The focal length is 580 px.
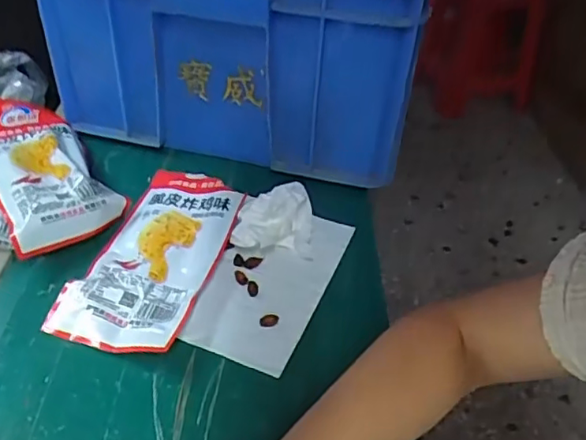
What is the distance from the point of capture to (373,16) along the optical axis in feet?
1.420

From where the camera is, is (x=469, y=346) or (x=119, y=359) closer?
(x=469, y=346)

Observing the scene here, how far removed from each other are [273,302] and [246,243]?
0.178ft

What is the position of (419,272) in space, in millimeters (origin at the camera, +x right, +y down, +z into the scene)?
(311, 130, 1424)

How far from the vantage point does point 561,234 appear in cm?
157.8

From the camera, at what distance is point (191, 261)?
0.449 m

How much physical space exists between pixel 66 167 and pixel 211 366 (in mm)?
221

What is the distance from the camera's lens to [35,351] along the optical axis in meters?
0.393

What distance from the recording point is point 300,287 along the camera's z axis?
1.494 feet

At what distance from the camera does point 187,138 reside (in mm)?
579

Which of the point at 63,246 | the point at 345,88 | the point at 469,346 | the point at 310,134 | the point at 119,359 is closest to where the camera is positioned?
the point at 469,346

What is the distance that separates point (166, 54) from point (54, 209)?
17.4 centimetres

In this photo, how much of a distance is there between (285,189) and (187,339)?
0.479ft

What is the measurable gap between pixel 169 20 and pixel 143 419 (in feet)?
1.056

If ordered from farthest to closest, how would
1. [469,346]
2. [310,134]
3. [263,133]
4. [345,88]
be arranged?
[310,134] → [345,88] → [263,133] → [469,346]

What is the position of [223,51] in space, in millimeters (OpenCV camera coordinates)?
(-61, -148, 506)

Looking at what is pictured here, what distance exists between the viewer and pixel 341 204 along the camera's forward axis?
0.536m

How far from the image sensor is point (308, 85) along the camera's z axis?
23.66 inches

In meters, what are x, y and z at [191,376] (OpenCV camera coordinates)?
(-0.068, 0.104, 0.383)

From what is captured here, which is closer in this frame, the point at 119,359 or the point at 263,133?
the point at 119,359

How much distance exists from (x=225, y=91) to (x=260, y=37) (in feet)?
0.258

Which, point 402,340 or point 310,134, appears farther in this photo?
point 310,134

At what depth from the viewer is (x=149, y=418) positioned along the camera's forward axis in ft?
1.184
